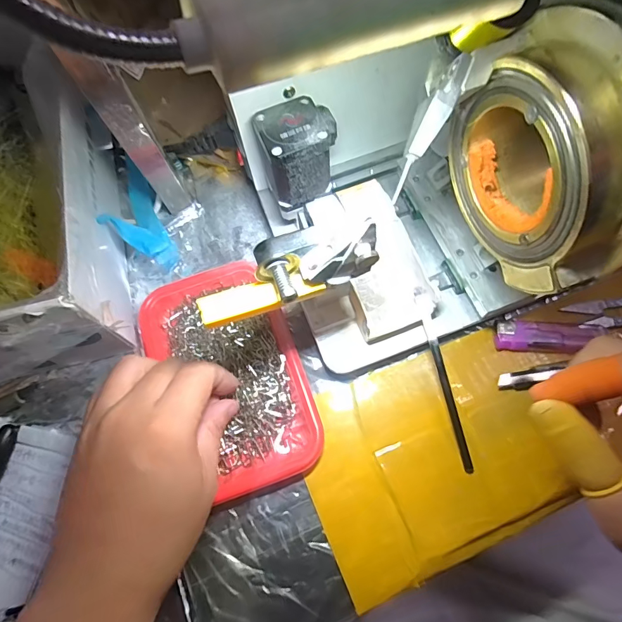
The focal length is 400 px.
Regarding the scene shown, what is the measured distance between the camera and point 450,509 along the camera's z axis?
26.8 cm

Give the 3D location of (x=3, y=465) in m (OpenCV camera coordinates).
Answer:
(-0.224, 0.113, 0.291)

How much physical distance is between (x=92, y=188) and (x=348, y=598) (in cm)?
34.0

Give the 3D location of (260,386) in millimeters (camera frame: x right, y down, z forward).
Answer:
(-38, 56, 296)

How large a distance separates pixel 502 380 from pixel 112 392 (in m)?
0.264

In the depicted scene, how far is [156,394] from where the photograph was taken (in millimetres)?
222

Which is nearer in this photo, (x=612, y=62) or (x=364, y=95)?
(x=612, y=62)

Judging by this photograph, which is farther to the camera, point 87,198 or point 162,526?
point 87,198

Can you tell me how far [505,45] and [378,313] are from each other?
17.7 cm

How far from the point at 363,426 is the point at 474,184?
177 mm

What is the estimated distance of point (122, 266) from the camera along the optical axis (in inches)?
13.26

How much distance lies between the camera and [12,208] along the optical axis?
291mm

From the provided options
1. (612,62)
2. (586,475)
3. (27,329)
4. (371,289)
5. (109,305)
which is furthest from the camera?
(371,289)

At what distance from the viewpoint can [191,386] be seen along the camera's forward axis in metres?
0.225

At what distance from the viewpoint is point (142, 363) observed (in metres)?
0.253

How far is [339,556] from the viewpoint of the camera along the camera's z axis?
0.261 metres

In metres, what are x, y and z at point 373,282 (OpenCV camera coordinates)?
(0.048, -0.022, 0.307)

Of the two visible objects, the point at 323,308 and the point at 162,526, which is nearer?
the point at 162,526

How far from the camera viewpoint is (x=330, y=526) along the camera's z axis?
0.874 ft

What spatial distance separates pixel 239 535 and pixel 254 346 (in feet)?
0.424

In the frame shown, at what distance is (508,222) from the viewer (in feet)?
0.671

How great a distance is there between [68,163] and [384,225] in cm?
22.1

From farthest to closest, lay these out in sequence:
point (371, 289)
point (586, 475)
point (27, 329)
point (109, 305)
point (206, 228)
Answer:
point (206, 228), point (371, 289), point (109, 305), point (27, 329), point (586, 475)
